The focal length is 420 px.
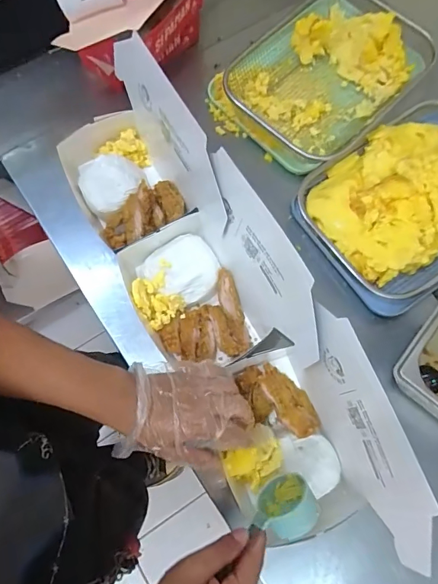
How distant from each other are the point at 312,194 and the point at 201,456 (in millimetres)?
362

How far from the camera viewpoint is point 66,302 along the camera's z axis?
137.5 cm

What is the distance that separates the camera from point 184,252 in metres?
0.538

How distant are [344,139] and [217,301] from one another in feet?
1.003

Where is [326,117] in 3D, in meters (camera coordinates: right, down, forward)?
(0.160, -0.261, 0.626)

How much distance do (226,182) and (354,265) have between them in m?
0.204

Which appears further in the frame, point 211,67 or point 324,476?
point 211,67

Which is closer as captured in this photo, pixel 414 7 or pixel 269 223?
pixel 269 223

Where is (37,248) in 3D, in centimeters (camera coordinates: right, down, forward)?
(-52.3, -12.5, 119.5)

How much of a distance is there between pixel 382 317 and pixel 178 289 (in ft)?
0.881

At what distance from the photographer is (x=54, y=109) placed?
658 mm

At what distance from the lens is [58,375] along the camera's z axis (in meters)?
0.385

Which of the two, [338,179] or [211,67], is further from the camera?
[211,67]

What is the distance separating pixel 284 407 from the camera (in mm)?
485

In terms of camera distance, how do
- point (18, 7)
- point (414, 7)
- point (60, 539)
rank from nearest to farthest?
1. point (60, 539)
2. point (18, 7)
3. point (414, 7)

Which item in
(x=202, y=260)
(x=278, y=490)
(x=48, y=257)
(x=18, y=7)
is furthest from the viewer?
(x=48, y=257)

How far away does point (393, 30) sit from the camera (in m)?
0.604

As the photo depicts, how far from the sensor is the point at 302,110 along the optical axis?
625mm

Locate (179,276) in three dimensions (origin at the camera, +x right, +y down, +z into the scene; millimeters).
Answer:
(-49, -20, 527)

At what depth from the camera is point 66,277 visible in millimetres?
1220

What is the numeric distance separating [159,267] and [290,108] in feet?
1.038

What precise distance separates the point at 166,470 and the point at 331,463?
2.762 feet

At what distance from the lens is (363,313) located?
57.0cm
